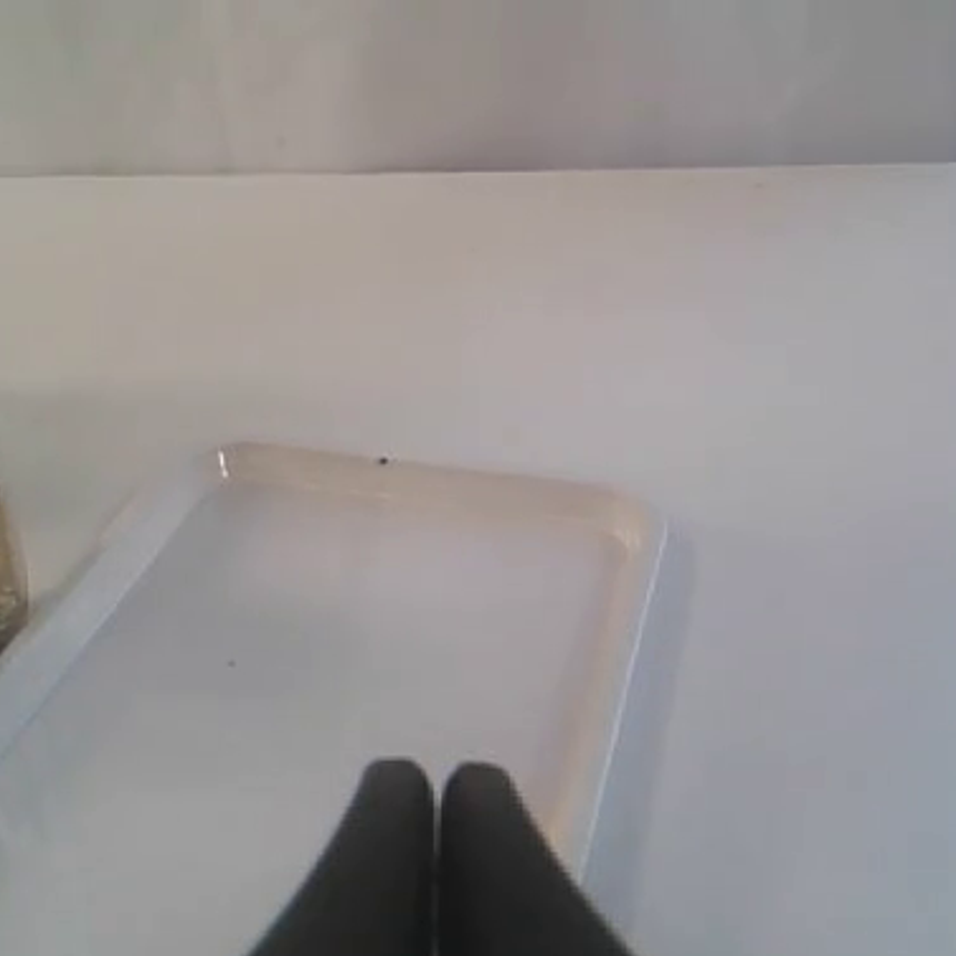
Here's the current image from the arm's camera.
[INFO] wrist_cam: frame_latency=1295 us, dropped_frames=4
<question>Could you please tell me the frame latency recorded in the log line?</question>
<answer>The recorded frame latency is 1295 us.</answer>
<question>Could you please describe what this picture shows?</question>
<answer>A pale, shallow tray with rounded corners rests on a white surface, with two dark gripper fingers at the bottom edge and part of a brownish, shiny object at the left edge.</answer>
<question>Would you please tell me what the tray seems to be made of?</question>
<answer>It seems to be made of smooth plastic.</answer>
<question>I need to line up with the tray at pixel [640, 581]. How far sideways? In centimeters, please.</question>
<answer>Right 6.6cm</answer>
